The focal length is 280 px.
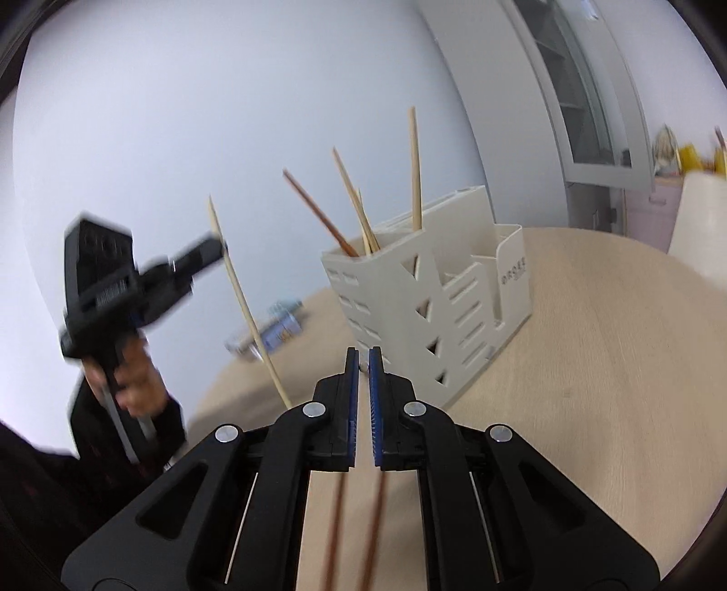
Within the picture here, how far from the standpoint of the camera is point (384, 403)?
85mm

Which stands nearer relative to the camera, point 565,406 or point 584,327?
point 565,406

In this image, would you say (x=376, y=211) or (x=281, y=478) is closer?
(x=281, y=478)

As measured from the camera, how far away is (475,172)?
3.834 ft

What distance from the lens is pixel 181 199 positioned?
2.321 ft

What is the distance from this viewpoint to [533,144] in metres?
0.822

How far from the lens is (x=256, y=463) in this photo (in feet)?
0.206

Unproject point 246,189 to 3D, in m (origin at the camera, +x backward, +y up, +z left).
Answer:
(-0.791, 0.316, 0.363)

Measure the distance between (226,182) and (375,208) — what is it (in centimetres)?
53.4

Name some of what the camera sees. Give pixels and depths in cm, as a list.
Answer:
- holder (427,309): 21.5 cm

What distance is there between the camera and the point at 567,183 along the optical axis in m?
0.809

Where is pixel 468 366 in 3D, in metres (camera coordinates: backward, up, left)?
(-0.254, -0.076, -0.106)

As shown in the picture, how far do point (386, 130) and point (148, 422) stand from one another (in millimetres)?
1102

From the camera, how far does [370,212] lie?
0.986 meters

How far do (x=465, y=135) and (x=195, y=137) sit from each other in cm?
113.9

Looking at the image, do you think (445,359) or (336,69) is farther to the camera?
(336,69)

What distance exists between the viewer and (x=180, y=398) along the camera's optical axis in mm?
795
